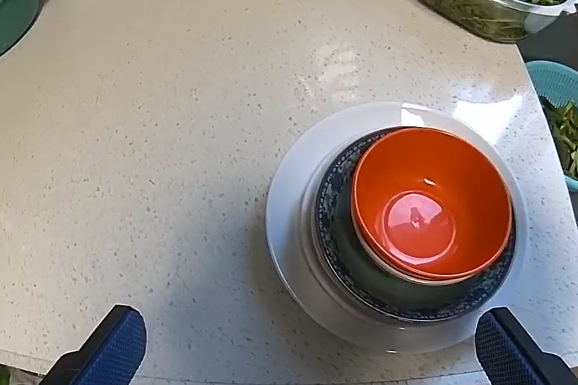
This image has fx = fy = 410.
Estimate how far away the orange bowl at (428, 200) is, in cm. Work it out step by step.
Real span ≈ 11.4 cm
Edge pixels: (363, 154), (499, 255)
Apparent span = √((499 − 363)² + (255 − 154)²) = 169 px
Distance = focal length × real span ÷ apparent span = 410 × 11.4 ÷ 169 = 27.7 cm
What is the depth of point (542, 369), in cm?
7.7
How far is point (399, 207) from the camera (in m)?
0.288
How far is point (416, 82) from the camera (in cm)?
41.2
